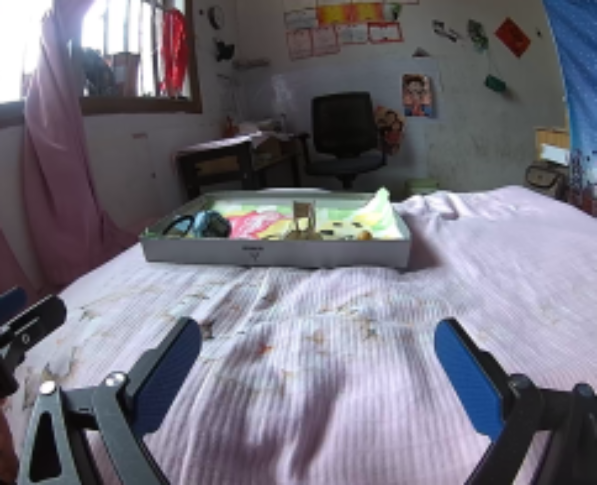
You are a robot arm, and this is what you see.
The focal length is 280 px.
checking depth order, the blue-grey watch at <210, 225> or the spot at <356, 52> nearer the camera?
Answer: The blue-grey watch at <210, 225> is nearer.
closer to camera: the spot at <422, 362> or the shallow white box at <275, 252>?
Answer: It looks like the spot at <422, 362> is nearer.
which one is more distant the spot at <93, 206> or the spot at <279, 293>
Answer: The spot at <93, 206>, it's more distant.
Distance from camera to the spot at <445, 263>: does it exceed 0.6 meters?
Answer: No
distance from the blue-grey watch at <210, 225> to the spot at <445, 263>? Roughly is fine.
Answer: roughly 0.30 meters
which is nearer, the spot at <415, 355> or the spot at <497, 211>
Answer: The spot at <415, 355> is nearer.
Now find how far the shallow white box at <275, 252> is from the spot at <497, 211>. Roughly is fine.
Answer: Straight line: 0.46 meters.
